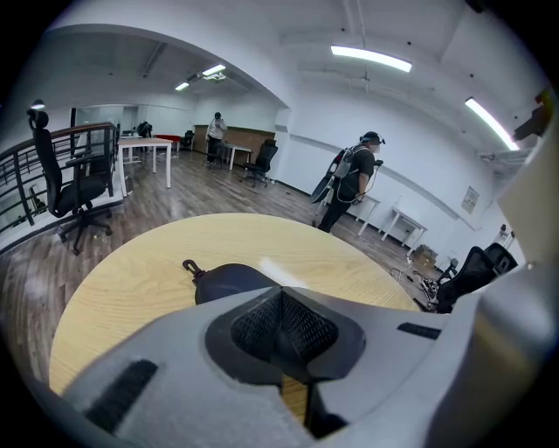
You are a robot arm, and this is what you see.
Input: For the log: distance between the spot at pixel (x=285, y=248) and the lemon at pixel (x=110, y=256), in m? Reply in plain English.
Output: I don't see the lemon anywhere in the frame.
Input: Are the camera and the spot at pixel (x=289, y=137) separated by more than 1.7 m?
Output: yes
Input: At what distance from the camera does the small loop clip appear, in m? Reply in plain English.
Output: Around 0.15 m.
